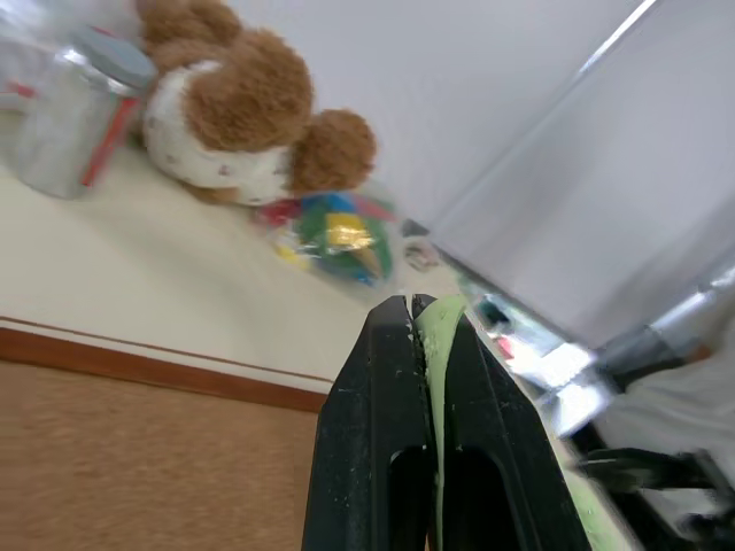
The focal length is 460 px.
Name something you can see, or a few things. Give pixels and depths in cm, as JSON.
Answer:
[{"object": "green note", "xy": [438, 346], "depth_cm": 7.3}]

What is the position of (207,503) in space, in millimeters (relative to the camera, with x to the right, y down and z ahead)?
(-78, 112, 222)

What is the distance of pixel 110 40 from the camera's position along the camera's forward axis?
295 mm

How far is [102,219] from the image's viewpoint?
0.319 meters

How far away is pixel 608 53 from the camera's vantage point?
833 mm

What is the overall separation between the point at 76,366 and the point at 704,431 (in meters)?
1.076

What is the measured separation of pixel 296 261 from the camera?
1.495ft

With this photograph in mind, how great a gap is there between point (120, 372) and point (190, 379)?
4.0 centimetres

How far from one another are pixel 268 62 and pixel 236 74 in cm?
2.5

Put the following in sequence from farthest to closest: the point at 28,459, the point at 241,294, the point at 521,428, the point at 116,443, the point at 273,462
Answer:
the point at 241,294 > the point at 273,462 > the point at 116,443 > the point at 28,459 > the point at 521,428

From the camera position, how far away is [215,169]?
1.184 ft

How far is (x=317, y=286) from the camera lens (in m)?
0.468

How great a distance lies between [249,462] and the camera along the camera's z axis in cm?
25.6

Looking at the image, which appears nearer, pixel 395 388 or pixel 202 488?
pixel 395 388

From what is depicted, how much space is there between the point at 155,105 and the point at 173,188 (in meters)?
0.074

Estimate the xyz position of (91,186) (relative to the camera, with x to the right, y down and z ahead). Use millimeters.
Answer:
(-203, -67, 333)

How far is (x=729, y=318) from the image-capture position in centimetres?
94.7
